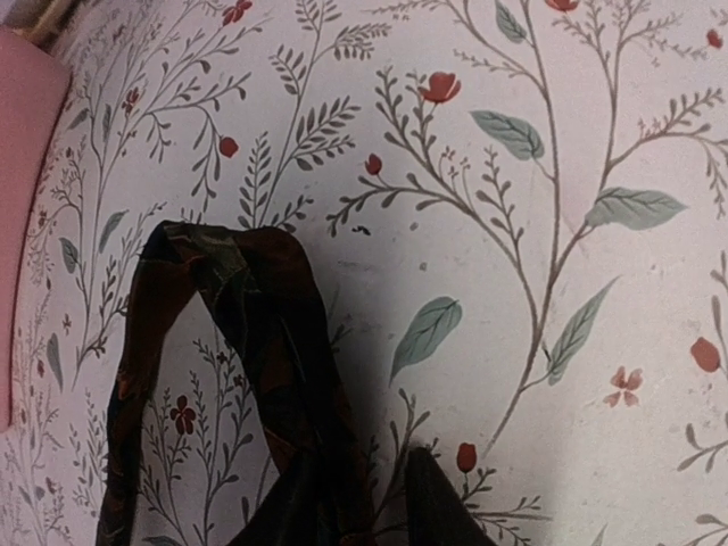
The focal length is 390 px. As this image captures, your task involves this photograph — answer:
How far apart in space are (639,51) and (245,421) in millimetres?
174

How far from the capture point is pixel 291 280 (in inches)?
4.01

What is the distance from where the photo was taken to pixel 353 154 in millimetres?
116

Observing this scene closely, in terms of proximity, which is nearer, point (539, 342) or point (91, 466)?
point (539, 342)

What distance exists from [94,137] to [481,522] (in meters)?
0.26

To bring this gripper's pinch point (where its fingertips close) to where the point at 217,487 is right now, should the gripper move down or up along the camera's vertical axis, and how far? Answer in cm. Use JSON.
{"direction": "down", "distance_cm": 2.7}

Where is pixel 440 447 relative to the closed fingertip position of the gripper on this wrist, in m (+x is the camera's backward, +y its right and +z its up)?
(0.000, 0.021, 0.004)

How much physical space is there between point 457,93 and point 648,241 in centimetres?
6.9

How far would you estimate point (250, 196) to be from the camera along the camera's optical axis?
0.13 metres

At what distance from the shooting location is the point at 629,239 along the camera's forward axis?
0.08 metres

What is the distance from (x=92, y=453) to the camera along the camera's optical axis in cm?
14.6

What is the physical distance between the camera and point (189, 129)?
0.481 ft

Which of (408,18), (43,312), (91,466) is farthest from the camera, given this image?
(43,312)

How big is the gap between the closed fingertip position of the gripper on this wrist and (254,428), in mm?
40

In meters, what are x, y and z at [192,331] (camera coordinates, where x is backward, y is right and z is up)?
(-0.129, -0.060, -0.023)

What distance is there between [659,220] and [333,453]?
0.11 m

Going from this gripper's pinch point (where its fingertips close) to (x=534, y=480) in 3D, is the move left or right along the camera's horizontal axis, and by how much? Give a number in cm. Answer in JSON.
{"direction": "right", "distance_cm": 4.5}

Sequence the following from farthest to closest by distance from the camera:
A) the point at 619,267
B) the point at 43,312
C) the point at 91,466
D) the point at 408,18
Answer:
the point at 43,312
the point at 91,466
the point at 408,18
the point at 619,267

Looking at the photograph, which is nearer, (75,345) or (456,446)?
(456,446)

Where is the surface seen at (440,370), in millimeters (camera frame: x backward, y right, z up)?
(-97, 21, -27)

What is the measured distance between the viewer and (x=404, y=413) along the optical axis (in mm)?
99

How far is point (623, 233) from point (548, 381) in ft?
0.14

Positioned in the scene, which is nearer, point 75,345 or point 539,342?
point 539,342

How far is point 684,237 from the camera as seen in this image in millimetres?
78

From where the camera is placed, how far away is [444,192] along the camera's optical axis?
10.4cm

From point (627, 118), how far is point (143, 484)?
0.724ft

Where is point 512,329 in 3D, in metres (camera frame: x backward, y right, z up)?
(-0.092, 0.038, -0.016)
